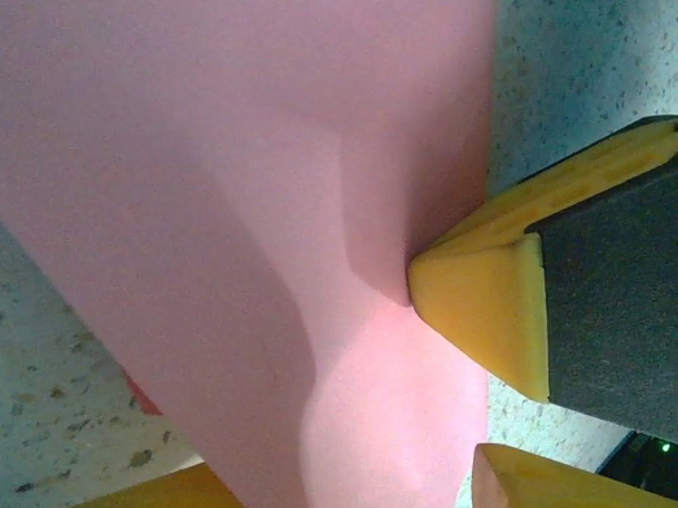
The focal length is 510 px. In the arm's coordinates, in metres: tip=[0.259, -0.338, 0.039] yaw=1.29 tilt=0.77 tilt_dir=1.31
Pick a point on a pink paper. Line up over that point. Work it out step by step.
Pink paper: at (223, 157)
Going straight down, the gripper lands at: (301, 405)
Offset right in the picture ≈ -0.011 m
Offset up in the picture ≈ 0.055 m
Picture right, in the arm's axes = (cos(yaw), sin(yaw)) = (cos(1.29), sin(1.29)) = (0.277, 0.961)
Picture up, in the arm's axes = (-sin(yaw), cos(yaw)) = (-0.961, 0.277)
Move = offset right × picture right + offset up × picture up = -0.011 × (0.277, 0.961) + 0.055 × (-0.961, 0.277) = (-0.056, 0.005) m
Goal = tip + move = (0.259, -0.338) + (-0.056, 0.005) = (0.203, -0.333) m
Distance to move = √((-0.056)² + 0.005²) = 0.056 m
Lined up before the move (within 0.02 m)? 0.056 ≥ 0.02, so no
